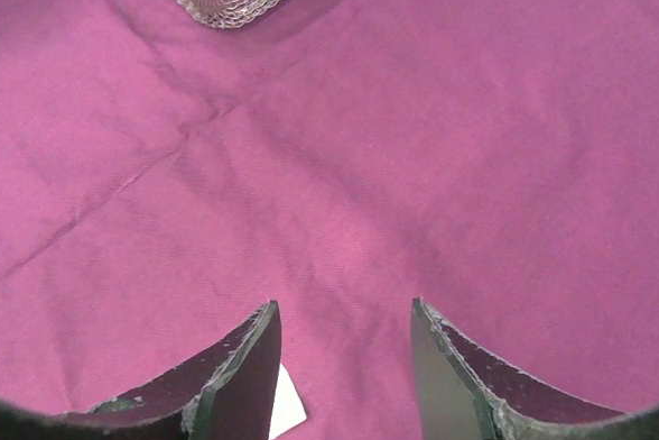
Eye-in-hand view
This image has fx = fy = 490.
Measured against the claw, the purple cloth @ 535,155 lies right.
The gripper's remaining advance to be level with the purple cloth @ 535,155 is 157 mm.
